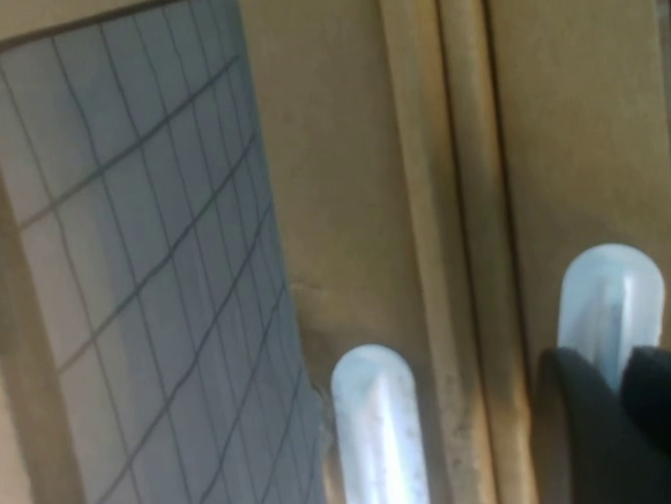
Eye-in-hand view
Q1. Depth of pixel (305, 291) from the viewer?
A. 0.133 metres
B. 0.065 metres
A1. A

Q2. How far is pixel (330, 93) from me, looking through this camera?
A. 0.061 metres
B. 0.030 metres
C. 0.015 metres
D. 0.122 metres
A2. D

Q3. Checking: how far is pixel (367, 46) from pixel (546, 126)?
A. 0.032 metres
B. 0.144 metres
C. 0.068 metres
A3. A

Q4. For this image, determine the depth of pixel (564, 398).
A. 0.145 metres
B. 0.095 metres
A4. B

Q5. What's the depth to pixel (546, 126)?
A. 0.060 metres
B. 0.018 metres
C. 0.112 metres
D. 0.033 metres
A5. C

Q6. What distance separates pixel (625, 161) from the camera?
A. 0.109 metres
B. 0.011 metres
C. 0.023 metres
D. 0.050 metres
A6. A

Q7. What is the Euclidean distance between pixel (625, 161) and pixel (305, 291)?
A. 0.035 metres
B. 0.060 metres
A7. B

